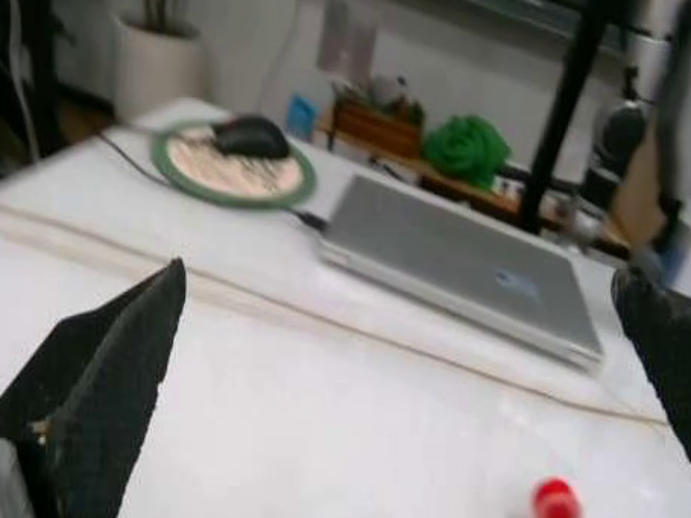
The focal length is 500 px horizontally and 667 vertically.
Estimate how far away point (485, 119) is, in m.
2.262
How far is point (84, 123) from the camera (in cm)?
251.2
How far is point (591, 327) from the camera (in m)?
0.529
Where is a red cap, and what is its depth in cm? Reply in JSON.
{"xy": [553, 505], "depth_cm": 33.1}
